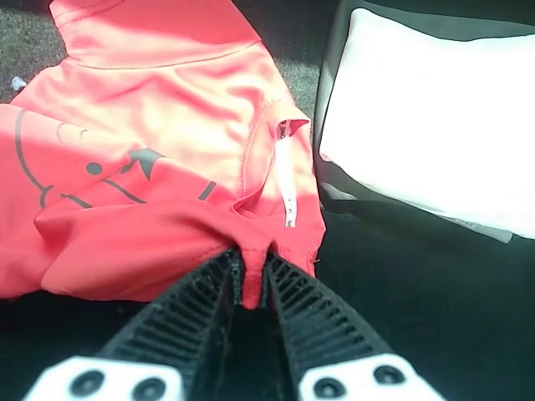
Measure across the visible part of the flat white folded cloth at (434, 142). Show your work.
True span ≈ 13.0 cm
Opposite edges: (424, 209), (450, 40)
Span in pixels = √((450 - 424)² + (209 - 40)²) = 171 px
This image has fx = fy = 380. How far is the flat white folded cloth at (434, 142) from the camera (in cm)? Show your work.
Depth = focal length · true span / span in pixels = 380 · 13.0 / 171 = 28.9 cm
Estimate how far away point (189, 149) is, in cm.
23.0
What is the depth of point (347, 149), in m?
0.27
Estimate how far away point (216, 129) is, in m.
0.24
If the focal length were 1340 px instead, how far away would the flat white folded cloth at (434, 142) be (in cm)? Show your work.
Depth = focal length · true span / span in pixels = 1340 · 13.0 / 171 = 101.9 cm
